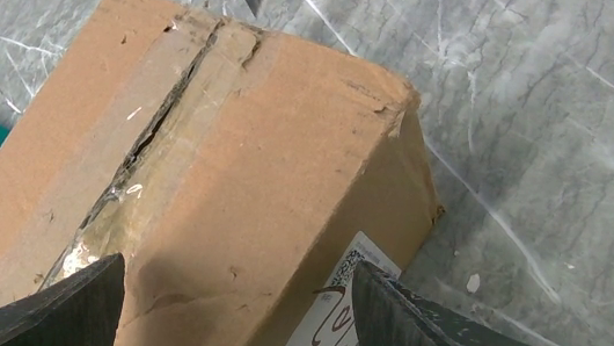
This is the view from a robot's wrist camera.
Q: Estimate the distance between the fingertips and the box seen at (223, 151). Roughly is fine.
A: 4 cm
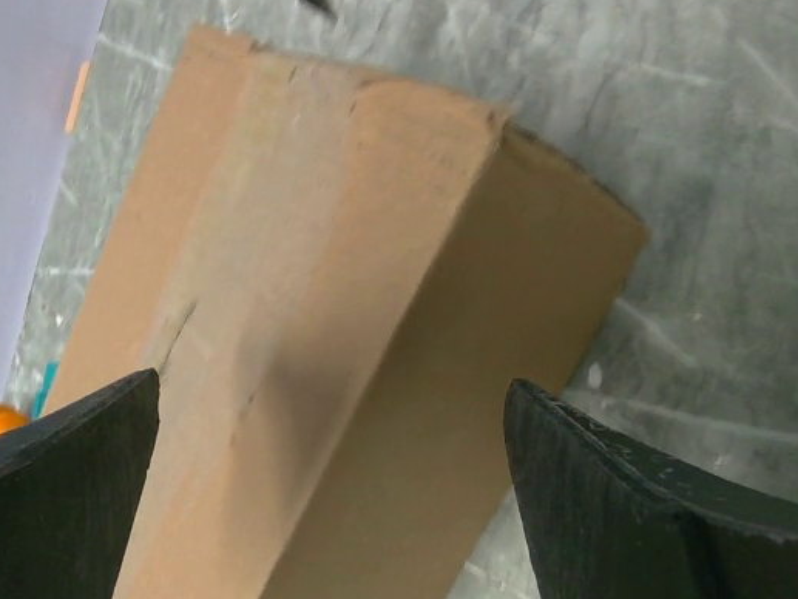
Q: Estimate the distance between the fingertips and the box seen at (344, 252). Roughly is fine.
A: 4 cm
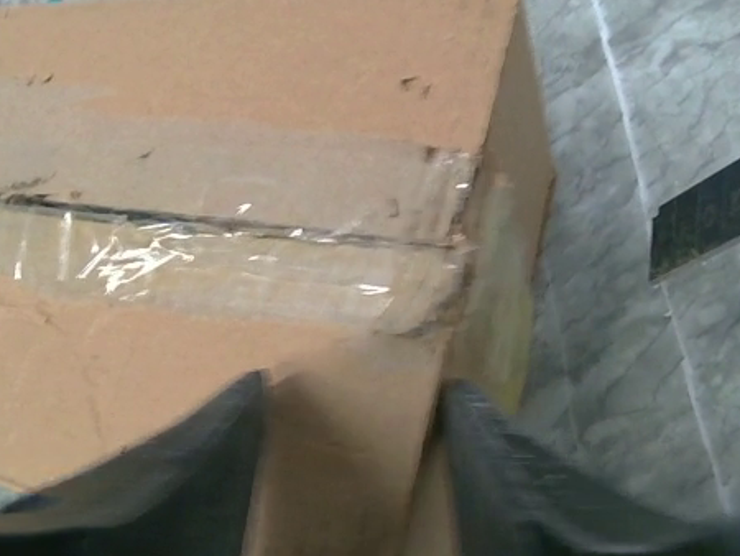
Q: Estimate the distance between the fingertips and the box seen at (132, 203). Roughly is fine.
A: 9 cm
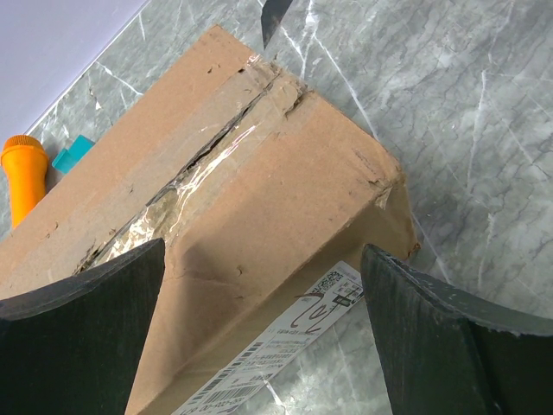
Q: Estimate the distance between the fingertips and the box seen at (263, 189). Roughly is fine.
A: 3 cm
